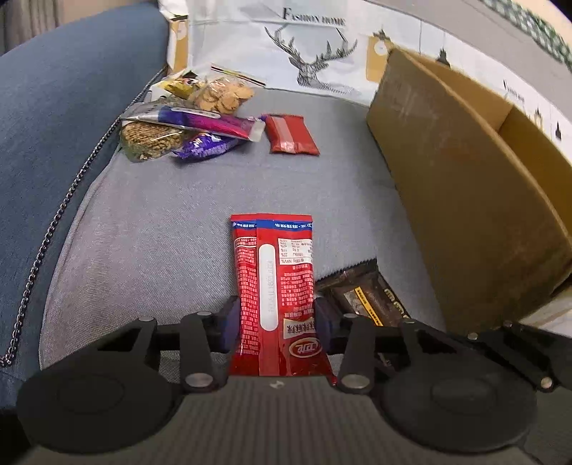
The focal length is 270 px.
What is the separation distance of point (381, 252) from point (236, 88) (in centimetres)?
24.1

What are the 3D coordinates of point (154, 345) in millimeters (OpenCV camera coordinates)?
(-43, 37, 79)

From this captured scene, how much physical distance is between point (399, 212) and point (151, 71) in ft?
1.30

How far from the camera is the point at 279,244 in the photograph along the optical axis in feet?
0.58

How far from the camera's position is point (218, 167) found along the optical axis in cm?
25.8

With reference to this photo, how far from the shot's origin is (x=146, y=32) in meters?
0.26

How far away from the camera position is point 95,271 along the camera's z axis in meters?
0.16

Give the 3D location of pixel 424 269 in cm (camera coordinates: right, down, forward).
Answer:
(13.5, 2.9, 21.9)

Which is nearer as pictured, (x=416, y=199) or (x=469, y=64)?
(x=416, y=199)

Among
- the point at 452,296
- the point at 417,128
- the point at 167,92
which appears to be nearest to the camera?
the point at 452,296

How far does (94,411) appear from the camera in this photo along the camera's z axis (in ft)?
0.13

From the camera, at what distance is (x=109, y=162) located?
9.53 inches

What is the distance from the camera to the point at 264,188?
0.25 metres

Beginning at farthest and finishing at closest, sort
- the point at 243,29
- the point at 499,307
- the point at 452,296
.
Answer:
the point at 243,29, the point at 452,296, the point at 499,307

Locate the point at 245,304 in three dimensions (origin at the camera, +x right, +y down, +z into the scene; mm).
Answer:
(-20, 38, 152)

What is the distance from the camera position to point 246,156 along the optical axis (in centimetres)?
27.4

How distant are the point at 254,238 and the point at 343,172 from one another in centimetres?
15.2

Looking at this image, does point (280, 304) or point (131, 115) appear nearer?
point (280, 304)

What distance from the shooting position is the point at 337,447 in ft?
0.13

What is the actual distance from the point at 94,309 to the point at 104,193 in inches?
4.62

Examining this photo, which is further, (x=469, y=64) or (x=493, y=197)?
(x=469, y=64)

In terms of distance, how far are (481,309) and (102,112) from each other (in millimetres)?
383

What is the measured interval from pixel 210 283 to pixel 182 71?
1.409 ft
